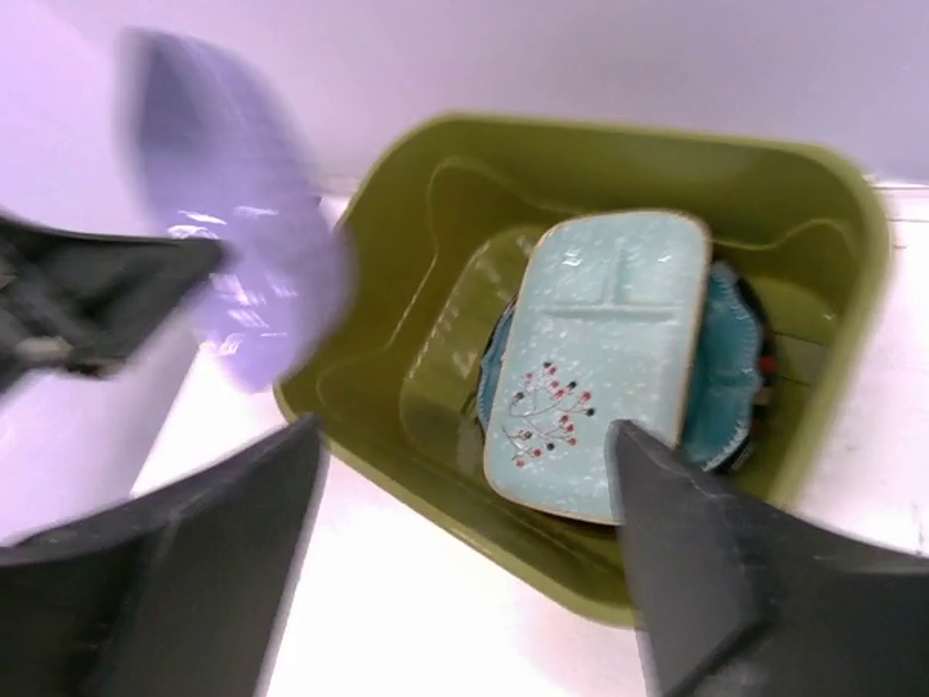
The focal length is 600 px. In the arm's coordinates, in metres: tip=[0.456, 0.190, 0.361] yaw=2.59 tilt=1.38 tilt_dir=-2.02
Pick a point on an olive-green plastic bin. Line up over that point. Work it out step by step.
Olive-green plastic bin: at (449, 217)
Where the gripper would land: (685, 565)
Gap right in the image ≈ -0.169 m
Gap up in the image ≈ 0.318 m
Image right, in the arm's axes = (cos(yaw), sin(yaw)) = (cos(2.59), sin(2.59)) = (-0.852, 0.524)
Image up, in the arm's axes = (-sin(yaw), cos(yaw)) = (-0.524, -0.852)
Move = gap right × image right + gap up × image up = -0.169 × (-0.852, 0.524) + 0.318 × (-0.524, -0.852) = (-0.023, -0.359) m
Target = tip + move = (0.456, 0.190) + (-0.023, -0.359) = (0.433, -0.169) m
Distance to move = √((-0.023)² + (-0.359)²) = 0.360 m
Already lined up (within 0.02 m)? 0.360 ≥ 0.02, so no
